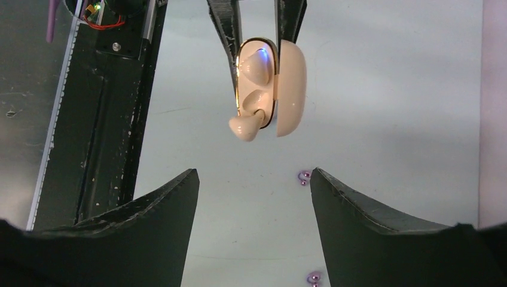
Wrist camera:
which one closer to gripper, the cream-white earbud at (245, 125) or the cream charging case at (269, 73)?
the cream-white earbud
